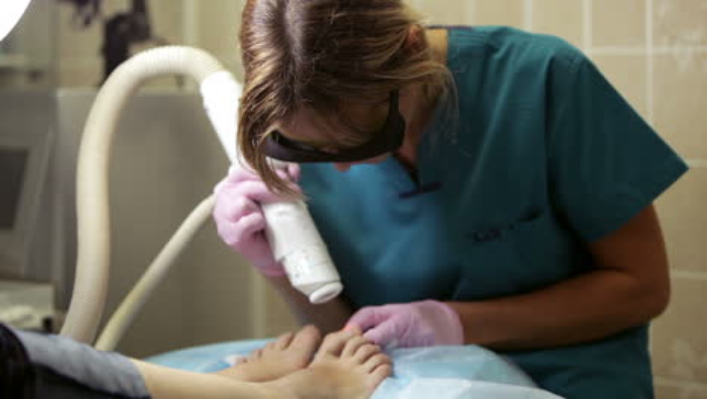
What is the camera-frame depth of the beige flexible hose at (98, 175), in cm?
223.3
